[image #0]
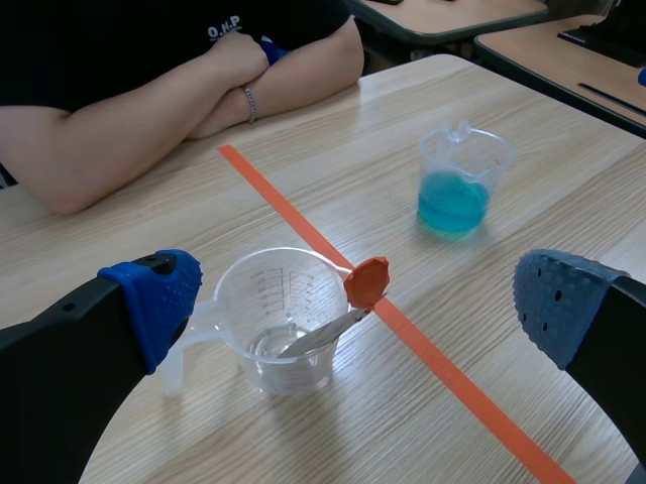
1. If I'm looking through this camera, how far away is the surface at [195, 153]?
I'd say 52.3 cm.
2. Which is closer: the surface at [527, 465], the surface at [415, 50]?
It looks like the surface at [527, 465] is nearer.
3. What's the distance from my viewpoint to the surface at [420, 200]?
43.9 cm, roughly.
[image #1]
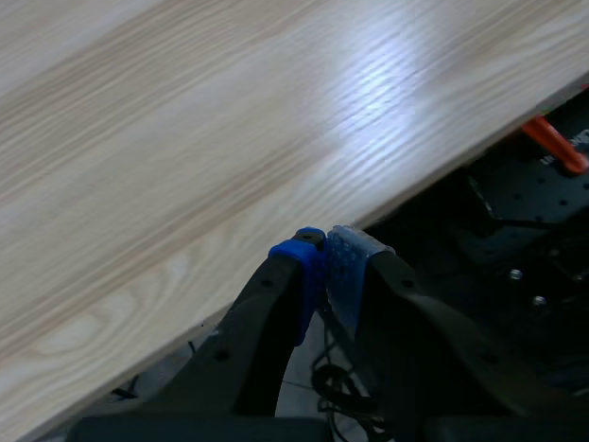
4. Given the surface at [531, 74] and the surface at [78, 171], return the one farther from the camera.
Farther: the surface at [78, 171]
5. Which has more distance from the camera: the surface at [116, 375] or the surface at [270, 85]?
The surface at [270, 85] is deeper.
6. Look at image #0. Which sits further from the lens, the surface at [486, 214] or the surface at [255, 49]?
The surface at [255, 49], it's more distant.
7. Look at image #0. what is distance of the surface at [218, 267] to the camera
The surface at [218, 267] sits about 39.7 cm away.
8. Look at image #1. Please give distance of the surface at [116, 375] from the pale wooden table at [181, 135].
That's roughly 12.7 cm.
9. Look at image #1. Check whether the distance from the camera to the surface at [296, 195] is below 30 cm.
yes
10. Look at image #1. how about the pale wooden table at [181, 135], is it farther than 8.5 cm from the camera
yes
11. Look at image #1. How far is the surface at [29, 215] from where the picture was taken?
Somewhere near 20.8 cm.
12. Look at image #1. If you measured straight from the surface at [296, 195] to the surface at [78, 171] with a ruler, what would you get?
Best guess: 12.8 cm.
